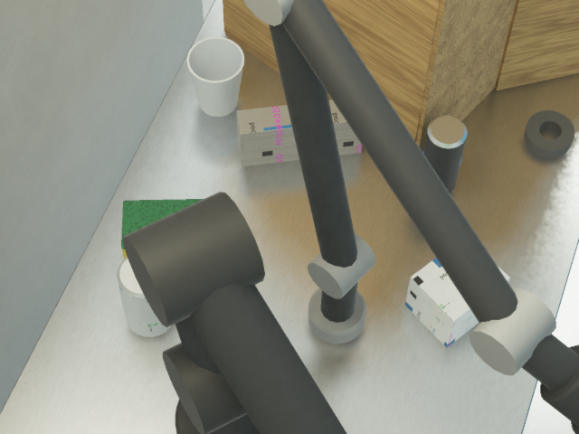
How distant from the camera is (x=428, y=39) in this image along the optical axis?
5.223 feet

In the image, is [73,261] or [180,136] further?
[73,261]

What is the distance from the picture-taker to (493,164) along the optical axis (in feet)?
6.04

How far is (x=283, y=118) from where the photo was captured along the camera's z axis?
5.819ft

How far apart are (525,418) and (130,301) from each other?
0.52m

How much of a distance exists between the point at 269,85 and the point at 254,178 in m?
0.17

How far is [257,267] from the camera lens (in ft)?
4.44

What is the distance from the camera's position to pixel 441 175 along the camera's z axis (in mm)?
1755

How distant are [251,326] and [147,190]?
504 millimetres

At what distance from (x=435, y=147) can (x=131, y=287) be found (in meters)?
0.44

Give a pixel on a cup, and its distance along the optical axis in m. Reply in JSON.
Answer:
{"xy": [216, 67], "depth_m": 1.869}

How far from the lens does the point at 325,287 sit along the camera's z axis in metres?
1.58

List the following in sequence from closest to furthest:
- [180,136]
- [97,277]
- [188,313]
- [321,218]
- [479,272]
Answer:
[479,272], [188,313], [321,218], [97,277], [180,136]

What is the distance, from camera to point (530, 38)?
71.28 inches

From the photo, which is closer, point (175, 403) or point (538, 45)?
point (175, 403)

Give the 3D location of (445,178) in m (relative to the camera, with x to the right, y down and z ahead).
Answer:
(0.214, -0.053, 1.762)

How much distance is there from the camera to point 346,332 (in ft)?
5.46

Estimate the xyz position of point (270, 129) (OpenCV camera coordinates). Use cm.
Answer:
(-2.5, -12.0, 176.4)
